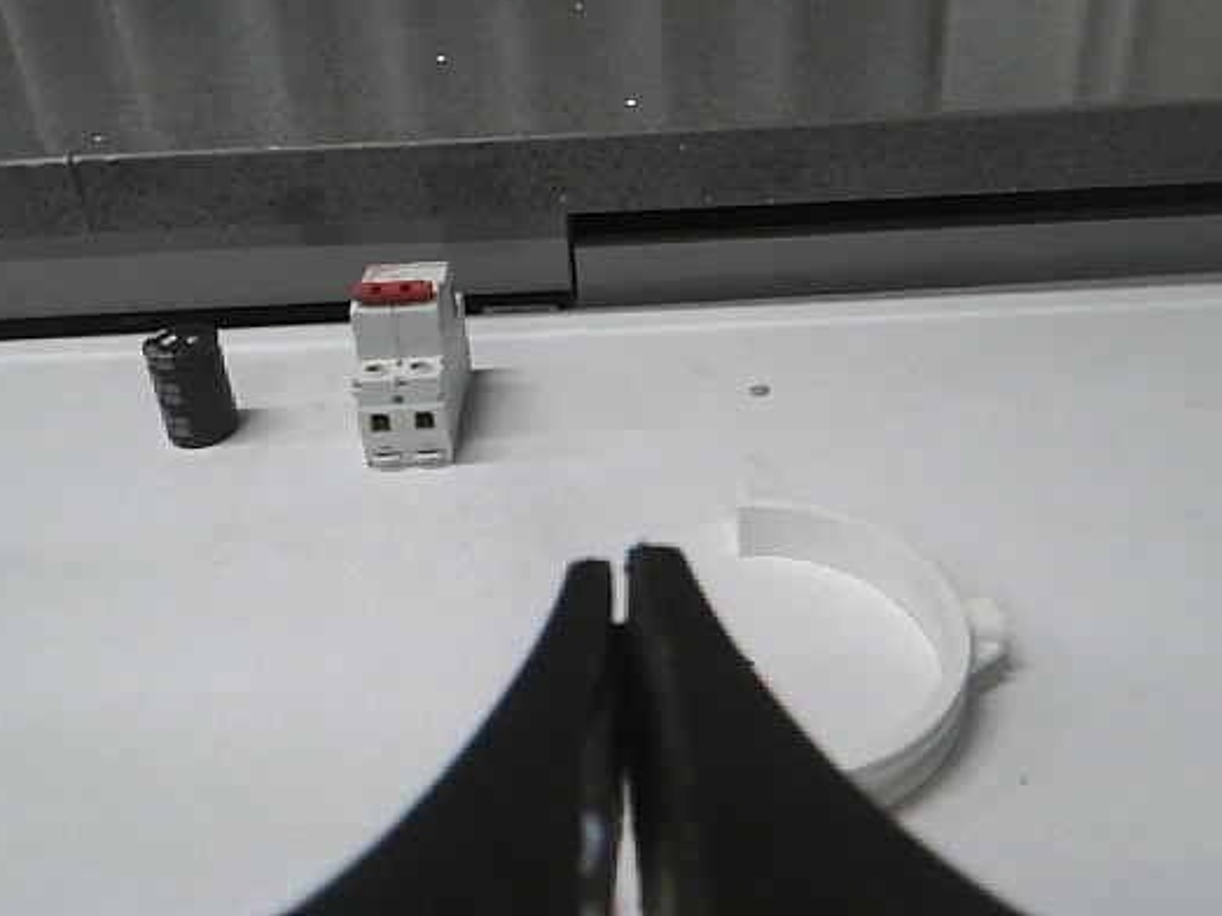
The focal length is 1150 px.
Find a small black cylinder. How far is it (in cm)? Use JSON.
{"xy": [185, 361], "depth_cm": 47.5}
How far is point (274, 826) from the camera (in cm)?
31.9
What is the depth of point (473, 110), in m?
0.574
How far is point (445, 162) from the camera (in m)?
0.534
